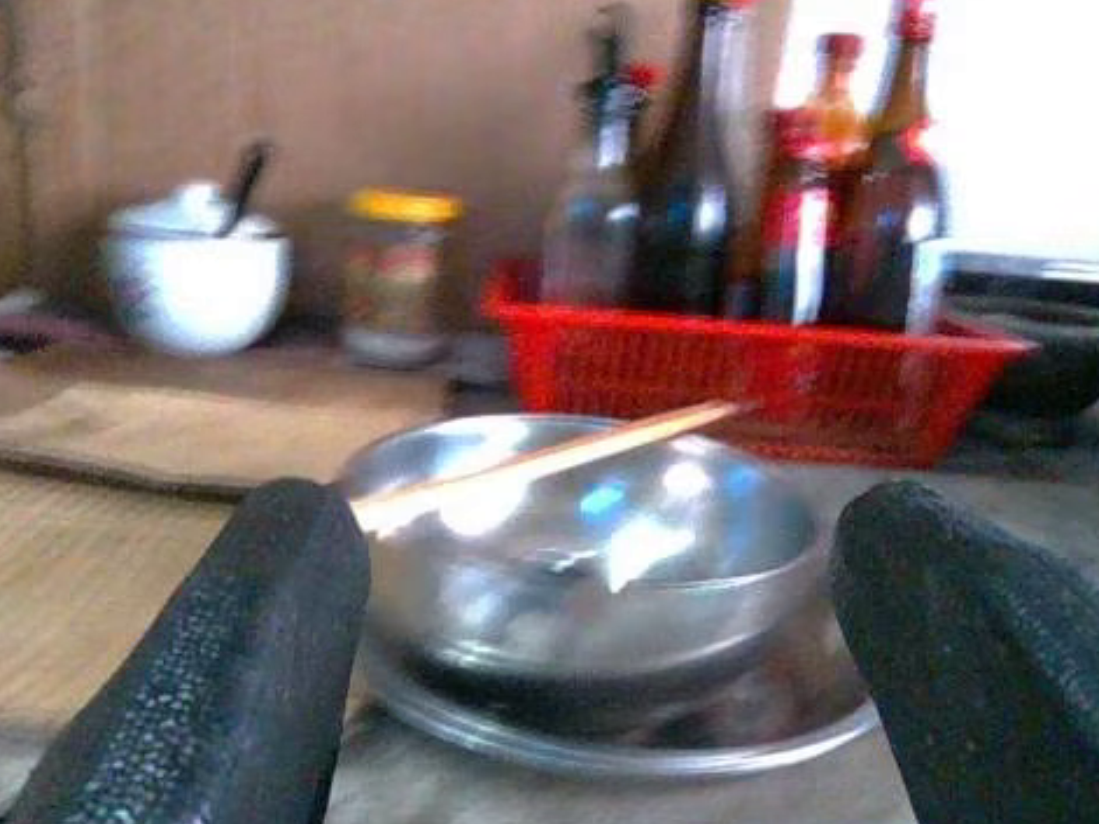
**Question:** Depth relative to the camera, the steel bowl at column 589, row 598 vs the yellow-lidded jar: closer or farther?
**Answer:** Closer

**Question:** Relative to the steel bowl at column 589, row 598, which way is the yellow-lidded jar in the photo: right or left?
**Answer:** Left

**Question:** Is the yellow-lidded jar less than 10 cm in width? Return a boolean.
**Answer:** True

**Question:** Picture-wise, is the steel bowl at column 589, row 598 up or down from the yellow-lidded jar?
**Answer:** Down

